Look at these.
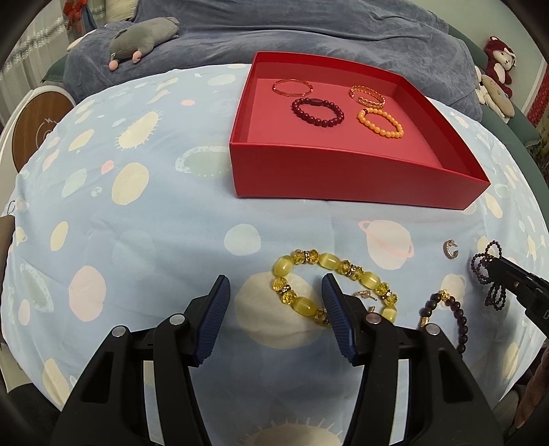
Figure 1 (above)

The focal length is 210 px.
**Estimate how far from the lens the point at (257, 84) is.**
258 millimeters

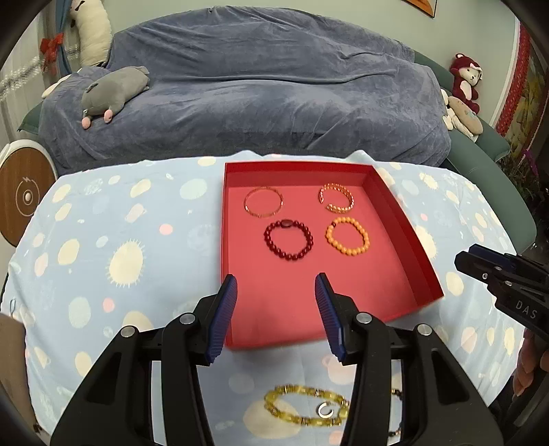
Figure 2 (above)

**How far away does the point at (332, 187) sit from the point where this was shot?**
344 millimeters

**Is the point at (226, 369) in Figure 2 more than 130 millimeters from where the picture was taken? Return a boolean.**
True

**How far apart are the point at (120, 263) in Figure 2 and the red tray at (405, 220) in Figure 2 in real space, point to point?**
390 millimeters

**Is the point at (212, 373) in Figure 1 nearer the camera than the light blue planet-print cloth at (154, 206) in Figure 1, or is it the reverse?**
The point at (212, 373) in Figure 1

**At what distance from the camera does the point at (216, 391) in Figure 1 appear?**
89 millimeters

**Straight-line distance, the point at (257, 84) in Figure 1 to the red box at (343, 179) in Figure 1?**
222 millimeters

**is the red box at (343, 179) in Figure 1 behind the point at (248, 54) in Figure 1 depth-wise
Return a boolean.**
False

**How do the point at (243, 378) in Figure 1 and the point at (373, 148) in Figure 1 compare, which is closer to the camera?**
The point at (243, 378) in Figure 1

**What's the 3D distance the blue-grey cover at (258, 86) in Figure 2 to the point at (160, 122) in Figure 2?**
460 millimeters

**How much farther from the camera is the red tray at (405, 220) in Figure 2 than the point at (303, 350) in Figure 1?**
148 millimeters

